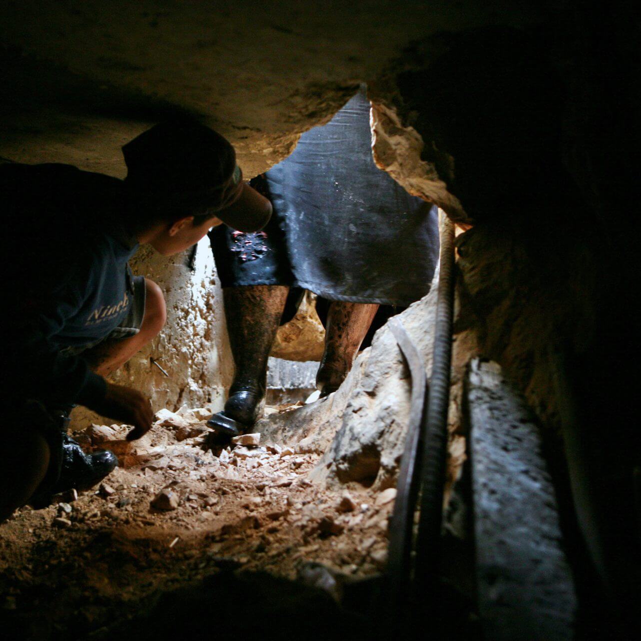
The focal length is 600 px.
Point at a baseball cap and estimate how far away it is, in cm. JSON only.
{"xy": [193, 174], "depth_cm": 107.7}
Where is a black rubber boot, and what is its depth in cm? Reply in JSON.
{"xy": [83, 466], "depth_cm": 133.4}
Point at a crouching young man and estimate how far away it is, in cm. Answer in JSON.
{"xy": [44, 326], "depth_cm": 95.7}
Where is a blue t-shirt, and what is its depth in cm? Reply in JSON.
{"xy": [23, 289], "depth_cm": 93.5}
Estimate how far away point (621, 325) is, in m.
0.841
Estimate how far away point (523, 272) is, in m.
1.060
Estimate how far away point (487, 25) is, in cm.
83.3
